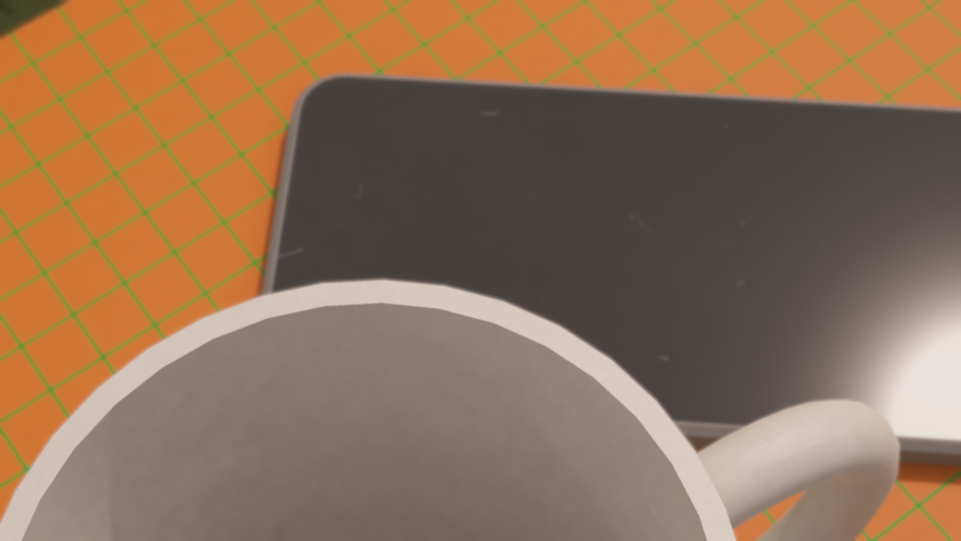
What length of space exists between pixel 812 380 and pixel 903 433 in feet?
0.06

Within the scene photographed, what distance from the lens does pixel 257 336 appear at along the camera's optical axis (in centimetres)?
19.2

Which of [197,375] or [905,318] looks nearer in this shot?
[197,375]

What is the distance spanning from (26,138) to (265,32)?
52 mm

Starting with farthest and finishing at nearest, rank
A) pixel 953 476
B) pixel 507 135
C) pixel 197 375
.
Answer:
pixel 507 135 → pixel 953 476 → pixel 197 375

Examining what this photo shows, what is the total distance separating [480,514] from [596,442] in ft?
0.17

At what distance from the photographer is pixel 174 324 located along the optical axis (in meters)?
0.30

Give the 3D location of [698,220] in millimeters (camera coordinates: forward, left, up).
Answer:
(304, -40, 9)

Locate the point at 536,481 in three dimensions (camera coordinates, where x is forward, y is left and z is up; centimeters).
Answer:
(22.4, -0.8, -2.9)

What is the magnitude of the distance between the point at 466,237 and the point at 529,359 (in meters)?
0.11

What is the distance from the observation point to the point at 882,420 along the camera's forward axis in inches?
8.20

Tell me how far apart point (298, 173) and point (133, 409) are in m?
0.13

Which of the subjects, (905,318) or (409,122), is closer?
(905,318)

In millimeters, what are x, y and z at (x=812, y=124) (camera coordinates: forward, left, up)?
(314, -64, 28)

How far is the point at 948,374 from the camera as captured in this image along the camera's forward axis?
0.946ft

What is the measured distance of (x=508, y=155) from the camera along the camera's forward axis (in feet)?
1.02

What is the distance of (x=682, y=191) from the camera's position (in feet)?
1.01

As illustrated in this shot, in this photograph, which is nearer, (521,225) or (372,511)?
(372,511)

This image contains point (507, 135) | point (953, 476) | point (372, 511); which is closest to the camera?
point (372, 511)

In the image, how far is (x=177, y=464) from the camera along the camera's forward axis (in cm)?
20.6

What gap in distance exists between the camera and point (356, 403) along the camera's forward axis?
0.702 ft

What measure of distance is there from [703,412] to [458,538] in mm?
53

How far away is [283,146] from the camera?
323 millimetres
